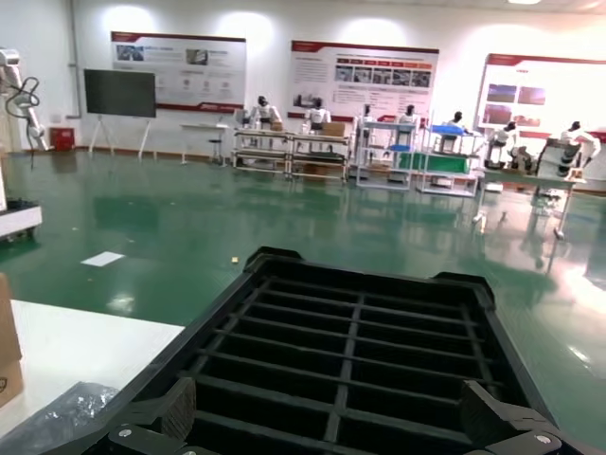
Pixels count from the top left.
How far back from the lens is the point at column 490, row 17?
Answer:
It's roughly 533.7 cm from the lens.
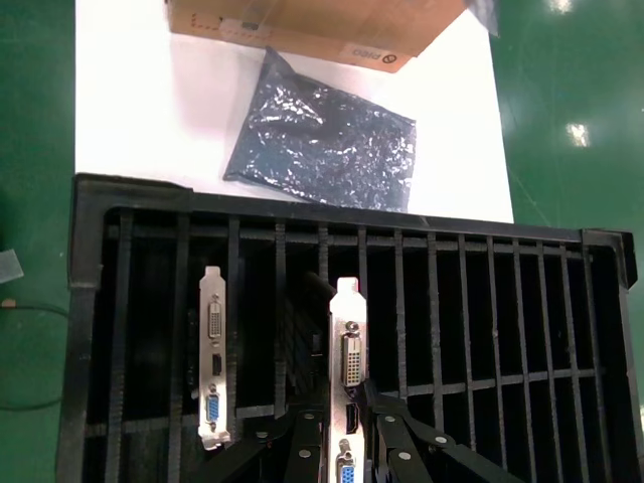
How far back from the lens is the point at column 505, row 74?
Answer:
It's roughly 66.4 cm from the lens.
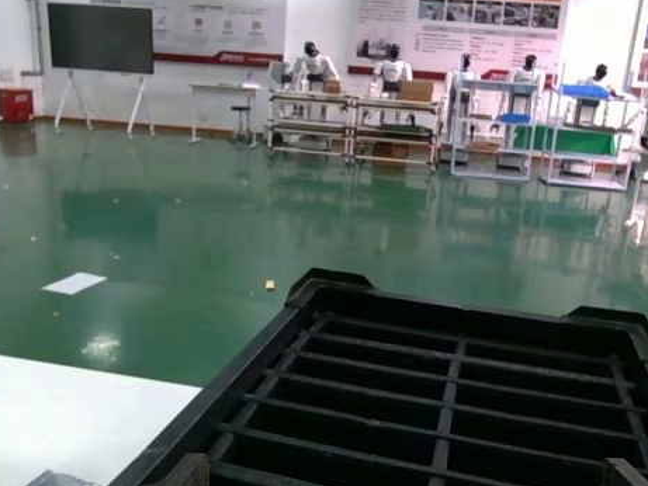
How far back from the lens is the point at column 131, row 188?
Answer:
It's roughly 441.7 cm from the lens.
